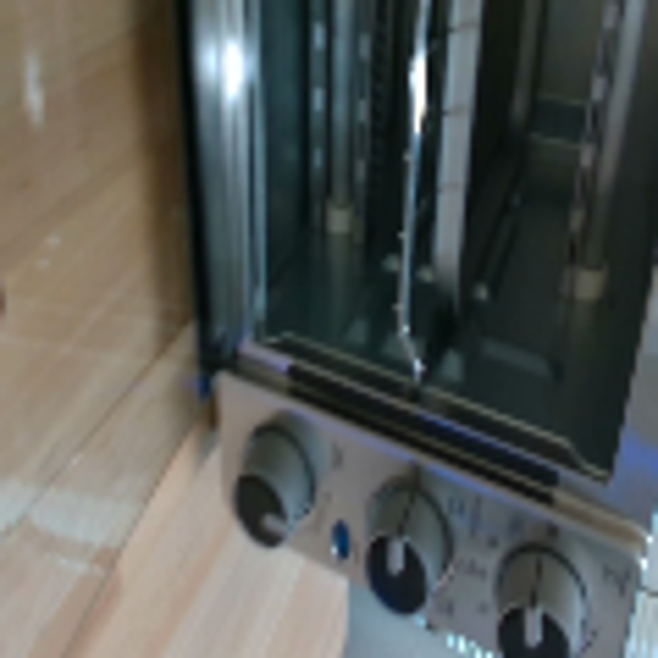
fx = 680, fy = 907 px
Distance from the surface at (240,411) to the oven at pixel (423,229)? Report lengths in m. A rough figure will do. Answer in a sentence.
Taking depth into account, the oven at pixel (423,229) and the surface at (240,411) are 0.11 m apart.

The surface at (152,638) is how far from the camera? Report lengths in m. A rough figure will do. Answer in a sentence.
The z-distance from the camera to the surface at (152,638) is 0.35 m.

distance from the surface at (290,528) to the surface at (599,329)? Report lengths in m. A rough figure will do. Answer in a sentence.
Going straight from the surface at (290,528) to the surface at (599,329) covers 0.17 m.

